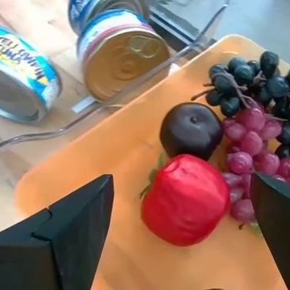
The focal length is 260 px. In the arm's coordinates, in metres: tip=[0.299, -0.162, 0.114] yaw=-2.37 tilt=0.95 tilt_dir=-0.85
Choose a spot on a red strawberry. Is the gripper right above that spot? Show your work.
Red strawberry: at (184, 199)
Spot straight below the gripper: (168, 239)
Error right in the picture ≈ 0.010 m
Error up in the picture ≈ 0.021 m
Picture right, in the arm's axes = (cos(yaw), sin(yaw)) = (cos(-2.37), sin(-2.37)) = (-0.717, -0.697)
Picture up, in the arm's axes = (-sin(yaw), cos(yaw)) = (0.697, -0.717)
Move = error right * picture right + error up * picture up = 0.010 * (-0.717, -0.697) + 0.021 * (0.697, -0.717) = (0.007, -0.022) m
New position = tip + move = (0.299, -0.162) + (0.007, -0.022) = (0.306, -0.184) m
Length of the move = sqrt(0.007^2 + (-0.022)^2) = 0.023 m
Lined up (within 0.02 m)? 0.023 >= 0.02, so no
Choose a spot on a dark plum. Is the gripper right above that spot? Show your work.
Dark plum: at (190, 130)
Spot straight below the gripper: (168, 239)
Error right in the picture ≈ 0.017 m
Error up in the picture ≈ 0.084 m
Picture right, in the arm's axes = (cos(yaw), sin(yaw)) = (cos(-2.37), sin(-2.37)) = (-0.717, -0.697)
Picture up, in the arm's axes = (-sin(yaw), cos(yaw)) = (0.697, -0.717)
Move = error right * picture right + error up * picture up = 0.017 * (-0.717, -0.697) + 0.084 * (0.697, -0.717) = (0.046, -0.072) m
New position = tip + move = (0.299, -0.162) + (0.046, -0.072) = (0.345, -0.234) m
Length of the move = sqrt(0.046^2 + (-0.072)^2) = 0.085 m
Lined up (within 0.02 m)? 0.085 >= 0.02, so no
